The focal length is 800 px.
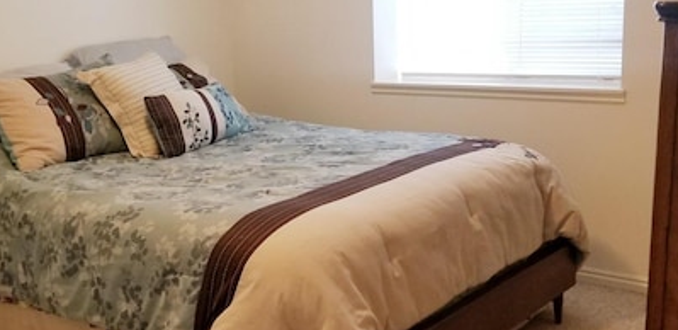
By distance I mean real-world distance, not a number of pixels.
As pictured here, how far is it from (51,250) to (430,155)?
124 centimetres

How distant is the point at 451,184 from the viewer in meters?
2.34

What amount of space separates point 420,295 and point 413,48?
2002 mm

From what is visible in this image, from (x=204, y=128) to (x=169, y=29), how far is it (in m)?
1.04

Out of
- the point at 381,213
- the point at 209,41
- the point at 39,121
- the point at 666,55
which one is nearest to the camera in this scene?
the point at 666,55

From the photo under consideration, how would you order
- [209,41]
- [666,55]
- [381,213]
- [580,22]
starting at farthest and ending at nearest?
[209,41] → [580,22] → [381,213] → [666,55]

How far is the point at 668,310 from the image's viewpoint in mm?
1688

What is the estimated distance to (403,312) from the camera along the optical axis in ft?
6.68

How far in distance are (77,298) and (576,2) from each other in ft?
7.43

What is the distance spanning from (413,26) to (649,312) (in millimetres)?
2382

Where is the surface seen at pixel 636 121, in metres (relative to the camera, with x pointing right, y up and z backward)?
(1.12, 0.16, -3.11)

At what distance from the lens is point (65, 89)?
3.01 meters

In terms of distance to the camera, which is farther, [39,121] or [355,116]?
[355,116]

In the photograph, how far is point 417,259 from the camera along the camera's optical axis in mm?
2100

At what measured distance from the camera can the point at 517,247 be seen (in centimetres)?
254

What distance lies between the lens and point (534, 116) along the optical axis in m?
3.36

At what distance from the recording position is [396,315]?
2017 mm

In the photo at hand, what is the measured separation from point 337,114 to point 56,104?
1477mm

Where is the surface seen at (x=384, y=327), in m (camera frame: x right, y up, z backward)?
(0.11, -0.40, -1.98)

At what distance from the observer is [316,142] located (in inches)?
122

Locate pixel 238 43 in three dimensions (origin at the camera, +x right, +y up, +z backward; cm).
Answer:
(-54, 65, -429)

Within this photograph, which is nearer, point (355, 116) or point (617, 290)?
point (617, 290)
